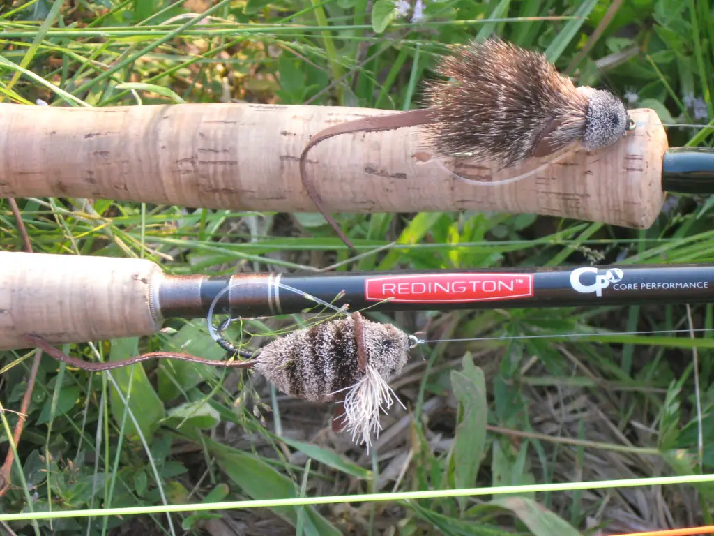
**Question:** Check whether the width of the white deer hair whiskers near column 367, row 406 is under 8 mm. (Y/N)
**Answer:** N.

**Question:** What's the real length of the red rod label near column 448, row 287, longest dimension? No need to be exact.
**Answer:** Around 44 mm.

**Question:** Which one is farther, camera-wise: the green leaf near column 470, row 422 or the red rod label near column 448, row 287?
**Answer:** The green leaf.

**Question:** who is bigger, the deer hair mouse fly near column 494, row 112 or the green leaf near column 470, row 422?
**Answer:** The deer hair mouse fly.

